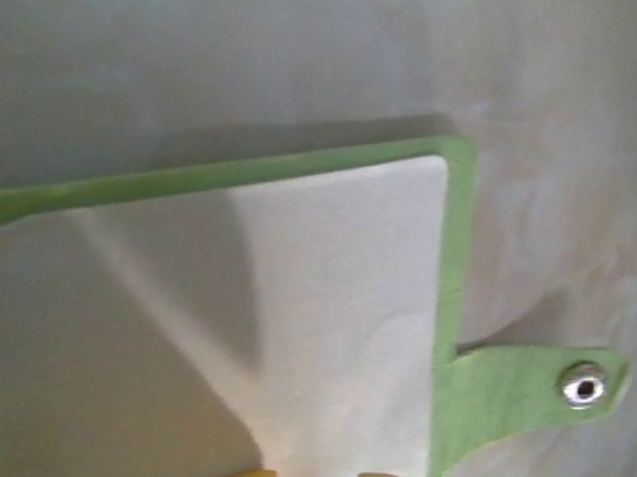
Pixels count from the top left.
From the viewpoint of this shot, is the spot at column 534, row 351 under 0.07 metres away? -> no
Estimate the distance between the camera and the card holder at column 338, row 267. Answer in metres. Use a full sentence. -> Seen from the camera, the card holder at column 338, row 267 lies at a depth of 0.093 metres.
What distance is the spot at column 191, row 253 from the camera at, in metres? Use a full sentence. -> The spot at column 191, row 253 has a depth from the camera of 0.077 metres.
Checking: how far is the card holder at column 338, row 267 from the spot at column 138, row 204, in metres? Use a full sentence. -> A straight line from the card holder at column 338, row 267 to the spot at column 138, row 204 would be 0.033 metres long.
Distance of the spot at column 138, row 204 from the lens, in metres? Use a full sentence. -> The spot at column 138, row 204 is at a depth of 0.072 metres.
